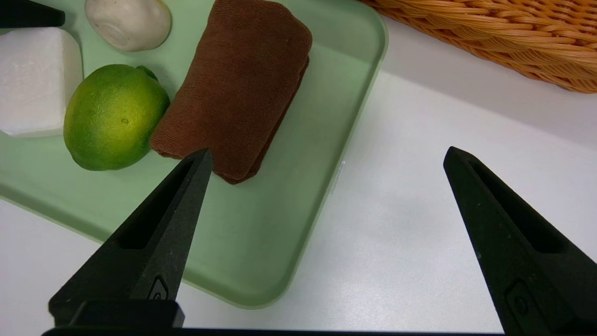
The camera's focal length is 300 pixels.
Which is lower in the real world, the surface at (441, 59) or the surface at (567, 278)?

The surface at (441, 59).

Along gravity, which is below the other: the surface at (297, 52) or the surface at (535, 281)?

The surface at (297, 52).

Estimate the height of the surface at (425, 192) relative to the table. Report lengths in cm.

0.0 centimetres.

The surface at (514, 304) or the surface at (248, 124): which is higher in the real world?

The surface at (514, 304).

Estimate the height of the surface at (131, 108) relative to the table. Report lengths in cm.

5.8 centimetres.

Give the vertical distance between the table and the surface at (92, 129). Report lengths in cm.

6.3 centimetres.

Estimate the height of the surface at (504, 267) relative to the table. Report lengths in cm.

17.4 centimetres.

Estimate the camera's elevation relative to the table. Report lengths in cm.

25.7 centimetres.

